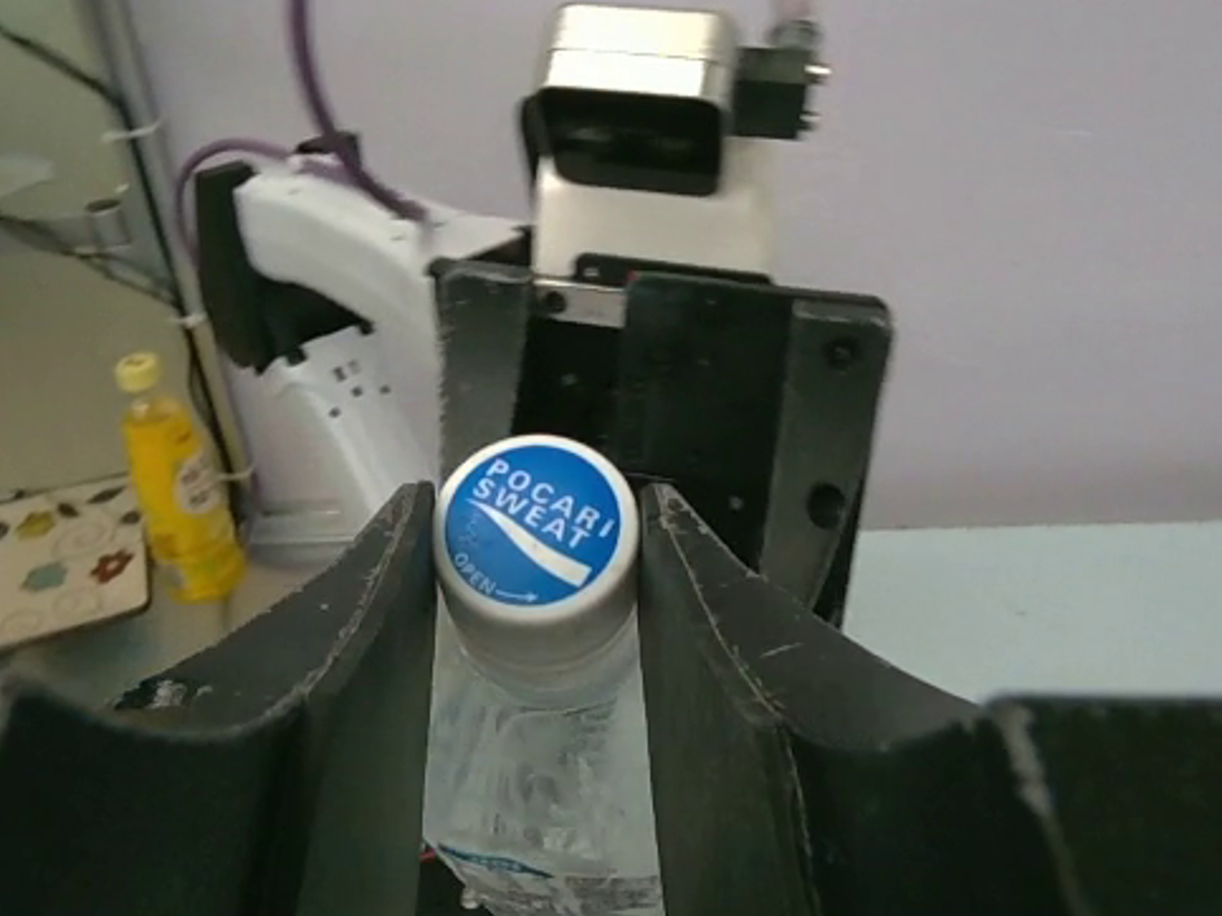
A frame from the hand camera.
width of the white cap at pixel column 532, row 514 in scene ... 2.1 cm
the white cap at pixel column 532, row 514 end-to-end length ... 3.6 cm
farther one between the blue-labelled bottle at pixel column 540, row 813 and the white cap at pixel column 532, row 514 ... the blue-labelled bottle
